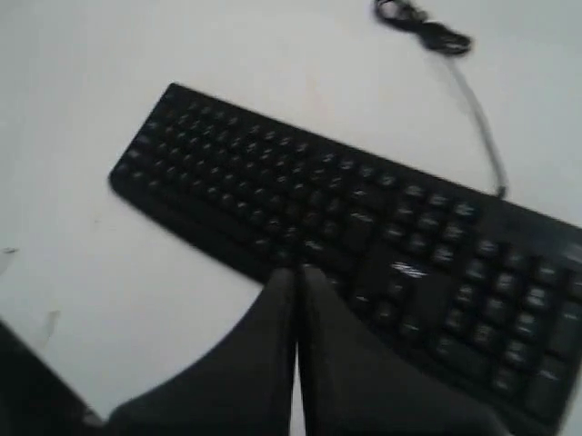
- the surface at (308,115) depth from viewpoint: 449 millimetres
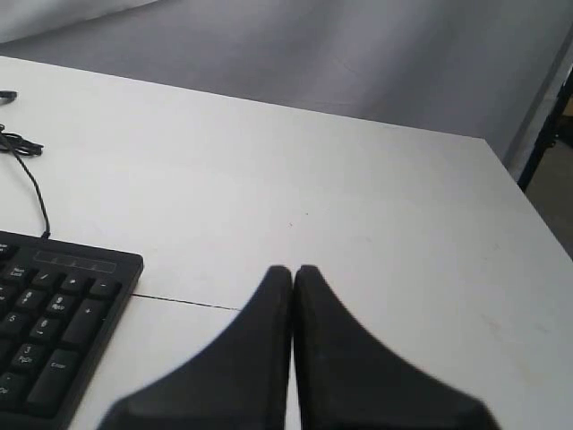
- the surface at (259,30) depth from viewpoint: 864 millimetres
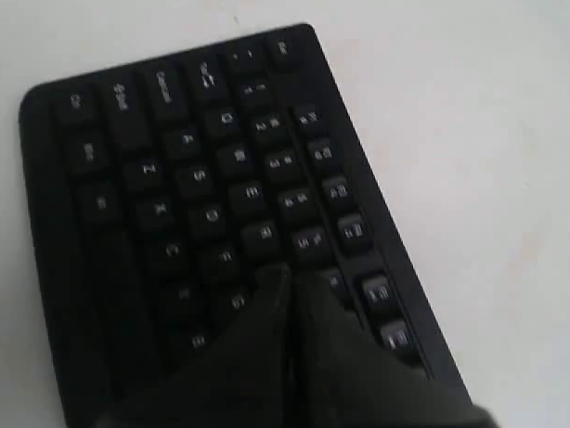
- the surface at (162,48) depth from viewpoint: 231 millimetres
